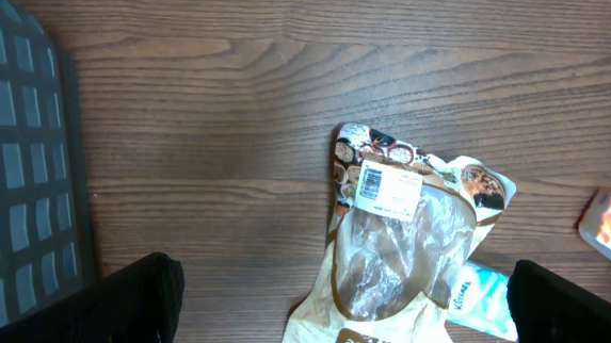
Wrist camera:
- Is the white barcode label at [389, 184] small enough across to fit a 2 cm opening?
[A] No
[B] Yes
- [A] No
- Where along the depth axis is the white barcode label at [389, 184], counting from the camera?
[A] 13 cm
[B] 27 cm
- [B] 27 cm
